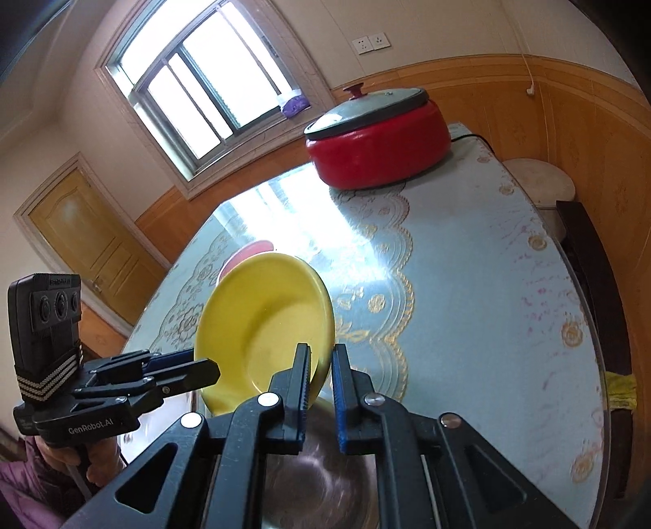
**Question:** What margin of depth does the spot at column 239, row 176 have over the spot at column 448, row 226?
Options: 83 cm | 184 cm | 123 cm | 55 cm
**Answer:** 123 cm

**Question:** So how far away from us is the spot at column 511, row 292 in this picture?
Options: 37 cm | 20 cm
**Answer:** 20 cm

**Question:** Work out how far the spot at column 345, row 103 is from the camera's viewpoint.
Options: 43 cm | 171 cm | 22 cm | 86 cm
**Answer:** 43 cm

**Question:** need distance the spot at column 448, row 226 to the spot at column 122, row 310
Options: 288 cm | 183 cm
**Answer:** 288 cm

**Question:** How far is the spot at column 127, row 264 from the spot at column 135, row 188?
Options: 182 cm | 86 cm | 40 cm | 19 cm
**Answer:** 86 cm

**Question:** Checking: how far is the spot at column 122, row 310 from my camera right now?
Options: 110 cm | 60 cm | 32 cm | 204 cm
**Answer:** 204 cm

